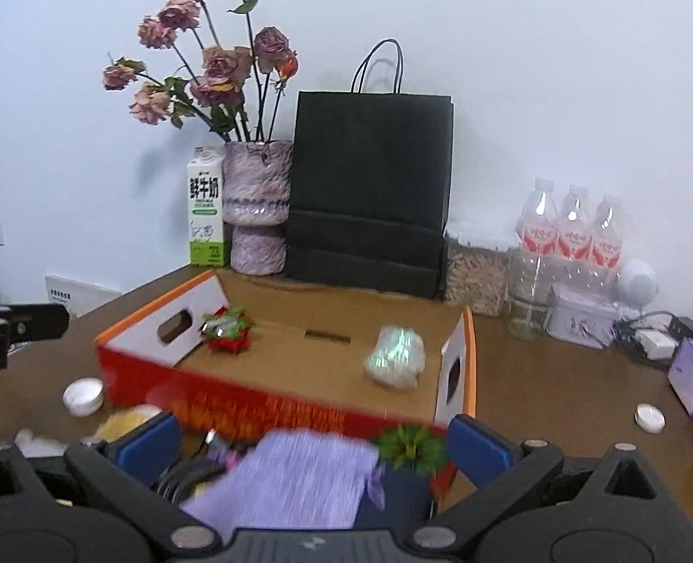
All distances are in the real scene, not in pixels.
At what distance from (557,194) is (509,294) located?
0.211 meters

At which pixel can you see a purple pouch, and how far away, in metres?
(287, 478), 0.243 metres

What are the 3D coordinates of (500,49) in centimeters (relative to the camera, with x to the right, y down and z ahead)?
(26.9, -40.2, 59.2)

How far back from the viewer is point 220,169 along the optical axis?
0.729m

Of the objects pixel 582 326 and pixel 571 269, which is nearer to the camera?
pixel 582 326

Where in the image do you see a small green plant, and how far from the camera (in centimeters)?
[412,448], 27.2 centimeters

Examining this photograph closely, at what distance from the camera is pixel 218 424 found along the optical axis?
314 millimetres

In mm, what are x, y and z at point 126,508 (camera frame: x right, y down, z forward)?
(-38, 38, 55)

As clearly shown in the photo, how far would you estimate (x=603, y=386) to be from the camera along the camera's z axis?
0.444 meters

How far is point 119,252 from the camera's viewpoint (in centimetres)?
100.2

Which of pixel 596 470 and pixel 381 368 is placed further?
pixel 381 368

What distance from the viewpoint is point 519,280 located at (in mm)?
594

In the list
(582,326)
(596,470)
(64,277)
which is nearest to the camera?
(596,470)

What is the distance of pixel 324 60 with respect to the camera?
693 millimetres

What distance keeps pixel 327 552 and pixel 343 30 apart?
0.797 meters

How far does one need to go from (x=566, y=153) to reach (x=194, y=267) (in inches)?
28.50

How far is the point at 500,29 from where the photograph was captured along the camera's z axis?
1.900 feet

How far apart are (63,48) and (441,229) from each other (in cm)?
119.4

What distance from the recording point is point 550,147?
61.8cm

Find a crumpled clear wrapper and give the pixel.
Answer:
(396, 356)
